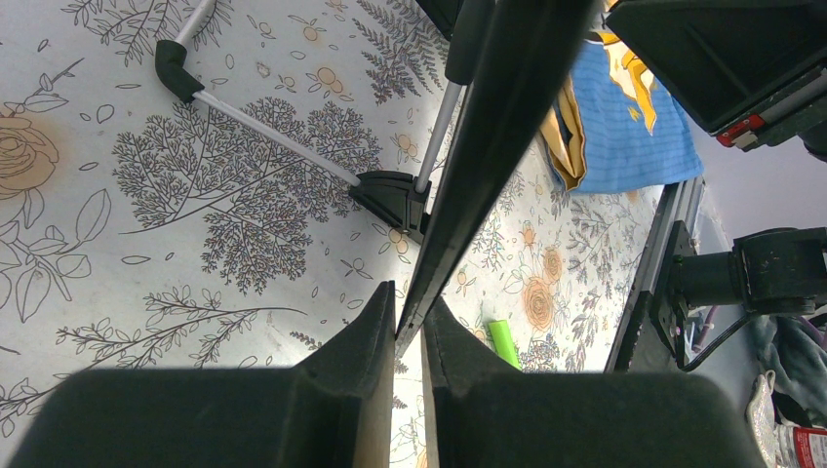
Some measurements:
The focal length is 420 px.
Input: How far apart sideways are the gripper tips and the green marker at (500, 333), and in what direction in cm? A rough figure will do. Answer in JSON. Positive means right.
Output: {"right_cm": 6}
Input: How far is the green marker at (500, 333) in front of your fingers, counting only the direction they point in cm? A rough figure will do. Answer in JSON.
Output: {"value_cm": 5}
